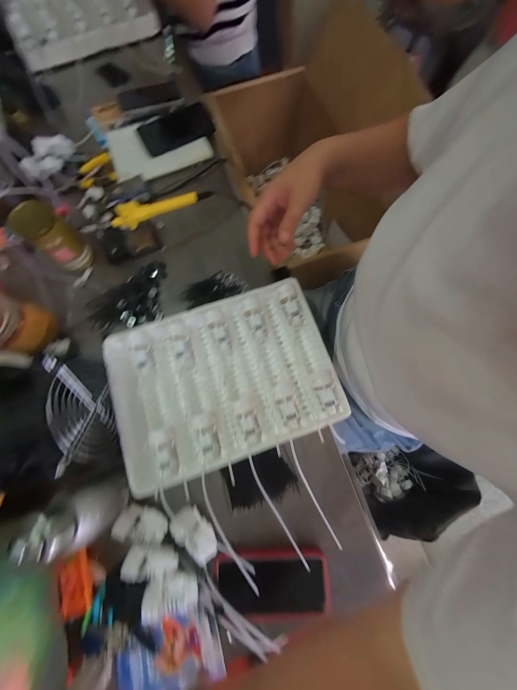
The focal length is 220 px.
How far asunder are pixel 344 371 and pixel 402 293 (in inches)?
9.24

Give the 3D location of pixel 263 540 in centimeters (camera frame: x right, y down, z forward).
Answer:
(0.8, 29.6, 33.7)

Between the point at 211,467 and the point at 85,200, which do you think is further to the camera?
the point at 85,200

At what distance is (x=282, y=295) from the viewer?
0.37m

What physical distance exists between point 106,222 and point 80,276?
123 millimetres

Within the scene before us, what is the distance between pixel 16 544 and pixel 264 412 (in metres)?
0.31

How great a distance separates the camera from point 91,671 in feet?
0.91

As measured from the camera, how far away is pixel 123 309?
415 mm

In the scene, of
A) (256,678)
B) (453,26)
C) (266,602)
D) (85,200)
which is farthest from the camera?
(453,26)

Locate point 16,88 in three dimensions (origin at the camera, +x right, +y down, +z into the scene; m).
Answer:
(-0.517, -0.548, 0.475)

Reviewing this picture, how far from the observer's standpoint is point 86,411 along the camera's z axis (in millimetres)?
295

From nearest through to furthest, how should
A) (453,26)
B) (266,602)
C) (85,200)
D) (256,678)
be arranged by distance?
(256,678) → (266,602) → (85,200) → (453,26)

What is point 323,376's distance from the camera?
1.113 ft

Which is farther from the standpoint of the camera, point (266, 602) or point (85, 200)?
point (85, 200)

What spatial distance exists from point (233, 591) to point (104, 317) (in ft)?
1.59

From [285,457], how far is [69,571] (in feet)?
1.15

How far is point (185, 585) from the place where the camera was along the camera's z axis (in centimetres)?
30.6

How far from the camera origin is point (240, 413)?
0.33 metres

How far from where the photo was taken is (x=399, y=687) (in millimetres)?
195

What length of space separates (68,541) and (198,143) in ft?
2.35

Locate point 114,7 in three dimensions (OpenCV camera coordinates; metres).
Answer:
(-0.345, -0.807, 0.532)

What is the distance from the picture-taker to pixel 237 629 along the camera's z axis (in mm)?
305

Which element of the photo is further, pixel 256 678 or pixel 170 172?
pixel 170 172
